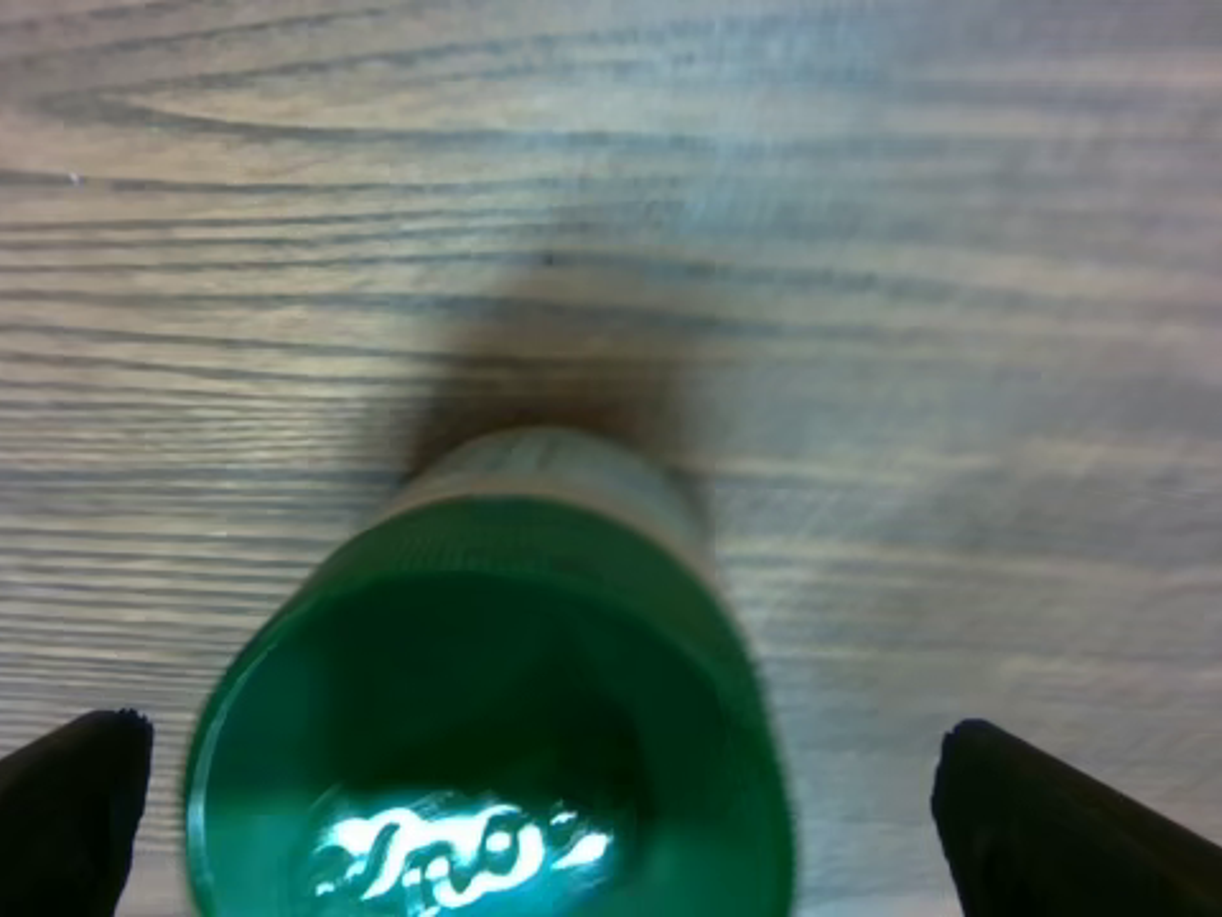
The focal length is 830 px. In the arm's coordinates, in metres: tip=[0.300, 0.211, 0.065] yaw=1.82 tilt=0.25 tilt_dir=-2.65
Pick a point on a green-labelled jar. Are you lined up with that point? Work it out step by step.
Green-labelled jar: at (482, 752)
Going straight down, the gripper lands at: (543, 758)
Gap right in the picture ≈ -0.006 m
Gap up in the picture ≈ 0.006 m
Picture right, in the arm's axes = (cos(yaw), sin(yaw)) = (cos(1.82), sin(1.82)) = (-0.247, 0.969)
Picture up, in the arm's axes = (-sin(yaw), cos(yaw)) = (-0.969, -0.247)
Move = gap right · picture right + gap up · picture up = -0.006 · (-0.247, 0.969) + 0.006 · (-0.969, -0.247) = (-0.004, -0.007) m
Target = tip + move = (0.300, 0.211) + (-0.004, -0.007) = (0.296, 0.204) m
Length of the move = √((-0.004)² + (-0.007)²) = 0.008 m
Lined up (within 0.02 m)? 0.008 < 0.02, so yes
